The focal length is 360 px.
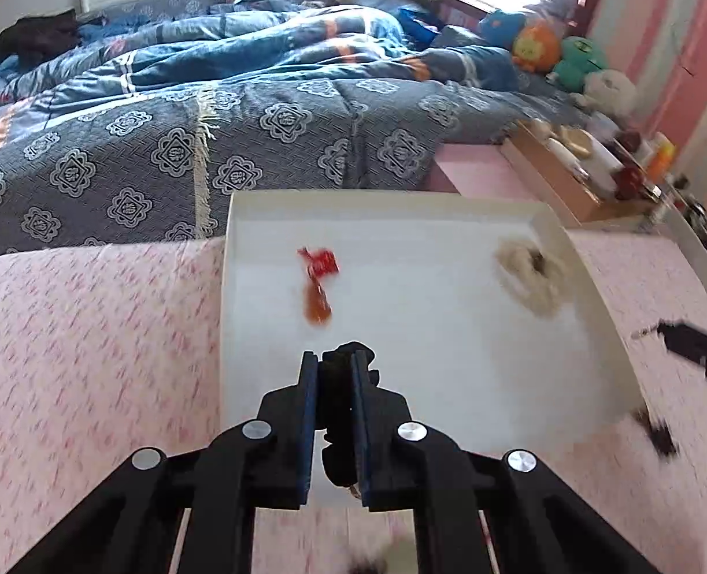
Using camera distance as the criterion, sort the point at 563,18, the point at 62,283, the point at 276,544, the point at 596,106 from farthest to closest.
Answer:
the point at 563,18 → the point at 596,106 → the point at 62,283 → the point at 276,544

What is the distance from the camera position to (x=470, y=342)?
270 millimetres

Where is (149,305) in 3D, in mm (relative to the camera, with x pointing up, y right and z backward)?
(-15, -155, -241)

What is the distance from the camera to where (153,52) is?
828mm

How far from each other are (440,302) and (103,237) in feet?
1.78

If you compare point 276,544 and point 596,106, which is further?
point 596,106

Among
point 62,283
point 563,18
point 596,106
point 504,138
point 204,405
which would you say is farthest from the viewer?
point 563,18

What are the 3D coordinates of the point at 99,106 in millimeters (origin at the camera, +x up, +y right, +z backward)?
(499, -699, -710)

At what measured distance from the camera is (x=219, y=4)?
137.6 centimetres

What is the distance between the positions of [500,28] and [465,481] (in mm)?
1470

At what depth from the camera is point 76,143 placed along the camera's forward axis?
1.282 ft

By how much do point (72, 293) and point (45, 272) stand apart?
0.160 ft

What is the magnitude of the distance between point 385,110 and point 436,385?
1.518 feet

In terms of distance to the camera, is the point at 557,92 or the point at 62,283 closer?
the point at 62,283

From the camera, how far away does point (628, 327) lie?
1.028ft

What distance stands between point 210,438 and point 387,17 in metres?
1.35

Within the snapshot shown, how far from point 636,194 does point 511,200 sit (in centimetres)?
39.4

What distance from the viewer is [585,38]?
2.532ft

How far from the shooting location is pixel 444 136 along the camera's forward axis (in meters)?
0.58

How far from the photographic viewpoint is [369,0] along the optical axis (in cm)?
144.7

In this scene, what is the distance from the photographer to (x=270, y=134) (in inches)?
19.34

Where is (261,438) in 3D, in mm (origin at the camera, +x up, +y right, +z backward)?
(-33, -20, -71)

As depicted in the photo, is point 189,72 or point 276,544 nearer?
point 276,544
